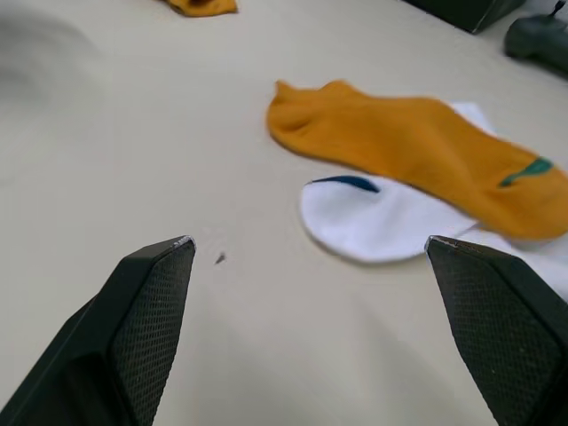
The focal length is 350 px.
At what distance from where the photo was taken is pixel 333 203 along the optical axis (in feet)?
0.680

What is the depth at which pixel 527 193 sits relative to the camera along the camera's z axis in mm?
224

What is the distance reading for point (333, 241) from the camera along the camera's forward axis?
197 mm

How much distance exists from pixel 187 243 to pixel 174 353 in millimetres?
29

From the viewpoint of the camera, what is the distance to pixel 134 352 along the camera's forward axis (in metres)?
0.063

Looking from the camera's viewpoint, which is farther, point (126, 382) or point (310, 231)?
point (310, 231)

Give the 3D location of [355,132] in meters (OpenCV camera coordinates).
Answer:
(0.052, -0.058, 0.254)

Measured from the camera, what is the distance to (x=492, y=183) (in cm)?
23.8

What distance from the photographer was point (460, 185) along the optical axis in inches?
8.98

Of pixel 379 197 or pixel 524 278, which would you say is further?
pixel 379 197

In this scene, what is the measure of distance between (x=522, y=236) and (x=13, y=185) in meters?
0.297

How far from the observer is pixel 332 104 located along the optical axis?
269mm

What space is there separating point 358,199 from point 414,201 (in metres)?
0.035

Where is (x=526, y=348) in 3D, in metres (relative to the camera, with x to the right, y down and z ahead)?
(0.044, 0.024, 0.062)

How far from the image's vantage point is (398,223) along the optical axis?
20.3 cm

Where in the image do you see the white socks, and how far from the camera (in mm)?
(382,223), 202 mm

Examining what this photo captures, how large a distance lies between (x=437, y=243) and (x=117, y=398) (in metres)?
0.086

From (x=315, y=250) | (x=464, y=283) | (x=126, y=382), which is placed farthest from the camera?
(x=315, y=250)
